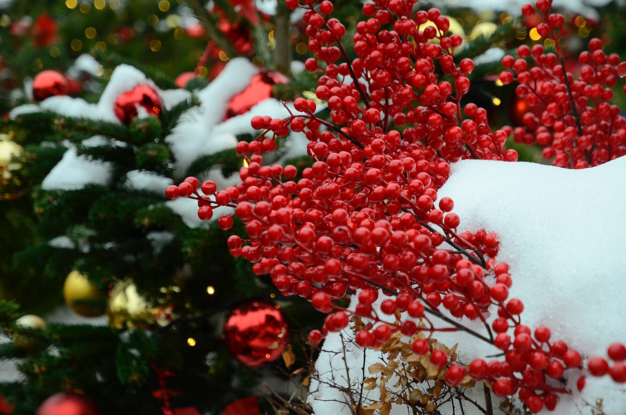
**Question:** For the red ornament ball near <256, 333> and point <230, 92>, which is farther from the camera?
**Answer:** point <230, 92>

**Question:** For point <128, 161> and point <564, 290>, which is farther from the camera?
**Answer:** point <128, 161>

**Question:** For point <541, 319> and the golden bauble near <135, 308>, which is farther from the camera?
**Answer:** golden bauble near <135, 308>

